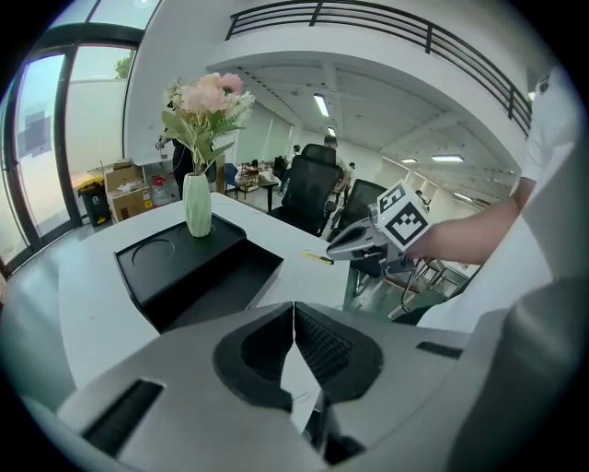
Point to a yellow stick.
(x=317, y=258)

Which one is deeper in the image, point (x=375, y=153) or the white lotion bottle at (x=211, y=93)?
not in the image

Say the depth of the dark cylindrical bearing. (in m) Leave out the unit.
no dark cylindrical bearing in view

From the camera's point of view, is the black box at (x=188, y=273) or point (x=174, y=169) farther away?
point (x=174, y=169)

